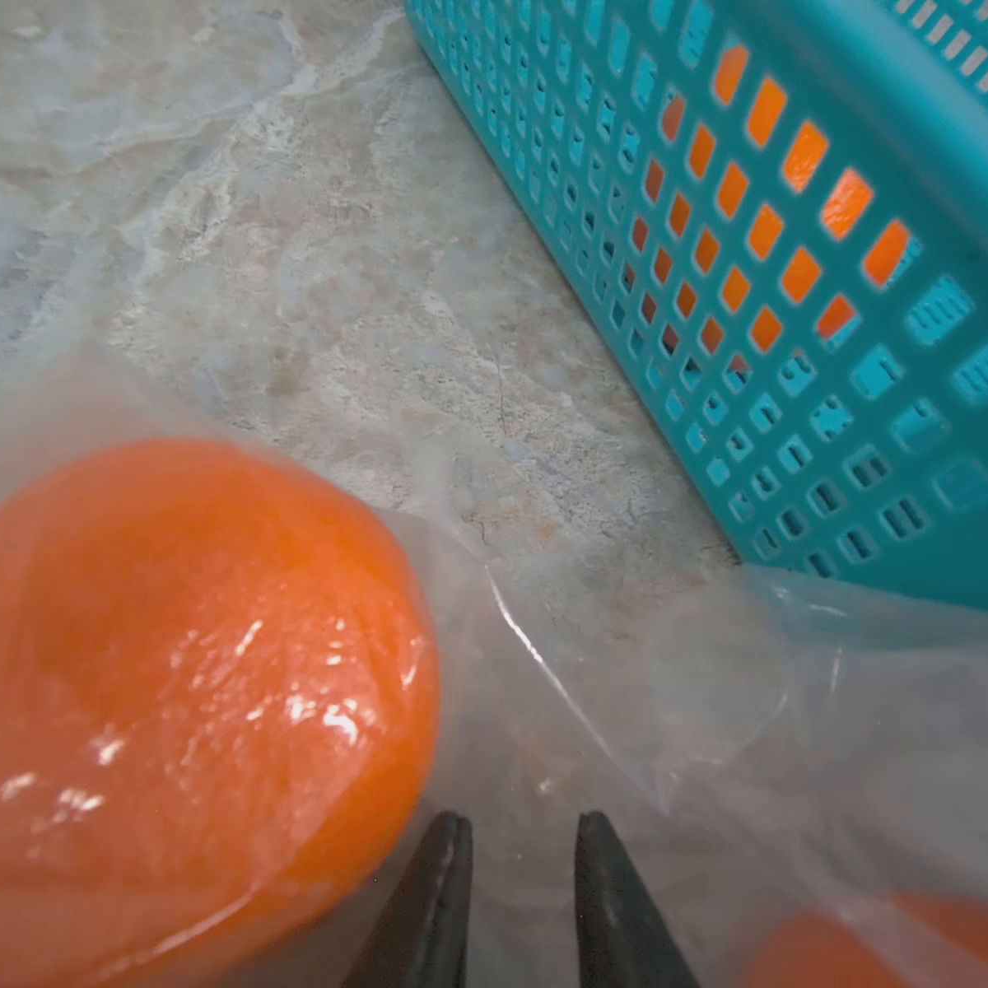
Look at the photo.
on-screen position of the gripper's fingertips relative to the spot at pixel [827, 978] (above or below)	above
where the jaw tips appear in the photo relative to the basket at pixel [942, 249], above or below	below
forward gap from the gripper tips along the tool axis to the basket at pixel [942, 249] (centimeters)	1.9
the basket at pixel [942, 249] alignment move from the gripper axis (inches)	right by 2.2; up by 3.3
